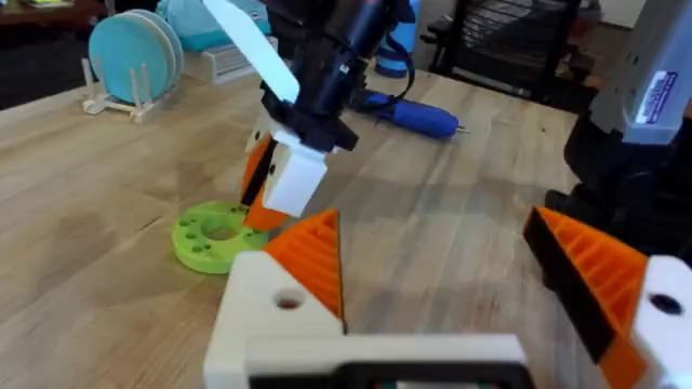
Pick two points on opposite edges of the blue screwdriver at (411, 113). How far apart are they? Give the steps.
True size ≈ 4.8 cm
Endpoints: (406, 129), (415, 101)
Size in pixels = √((415 - 406)² + (129 - 101)²) = 29 px
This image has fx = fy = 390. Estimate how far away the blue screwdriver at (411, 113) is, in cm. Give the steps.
Distance from the camera = focal length · true size / size in pixels = 390 · 4.8 / 29 = 64.6 cm
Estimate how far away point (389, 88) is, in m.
0.829
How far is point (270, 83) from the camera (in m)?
0.306
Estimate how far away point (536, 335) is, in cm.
36.1
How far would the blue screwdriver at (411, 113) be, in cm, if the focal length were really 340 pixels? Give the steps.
Distance from the camera = focal length · true size / size in pixels = 340 · 4.8 / 29 = 56.3 cm
